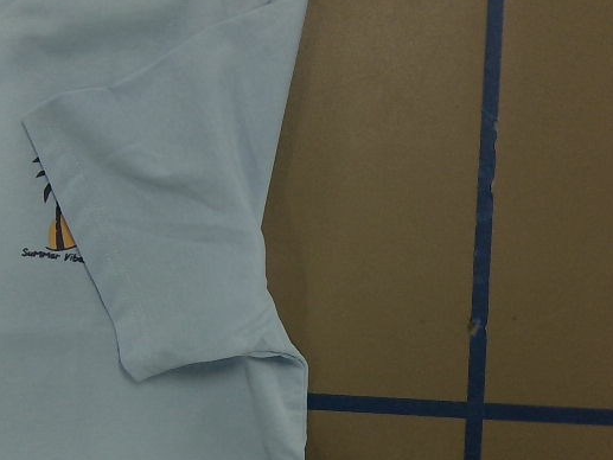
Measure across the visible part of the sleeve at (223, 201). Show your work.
Real size ~ 20.2 cm
Opposite edges: (164, 55), (288, 359)
Apparent size = sqrt((288 - 164)**2 + (359 - 55)**2) = 328 px
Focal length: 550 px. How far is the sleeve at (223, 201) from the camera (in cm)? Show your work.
Depth = focal length * real size / apparent size = 550 * 20.2 / 328 = 33.9 cm
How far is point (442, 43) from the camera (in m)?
0.336
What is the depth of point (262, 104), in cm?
33.8
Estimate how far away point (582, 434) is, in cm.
32.7
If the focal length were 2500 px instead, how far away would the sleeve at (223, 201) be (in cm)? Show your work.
Depth = focal length * real size / apparent size = 2500 * 20.2 / 328 = 154.0 cm
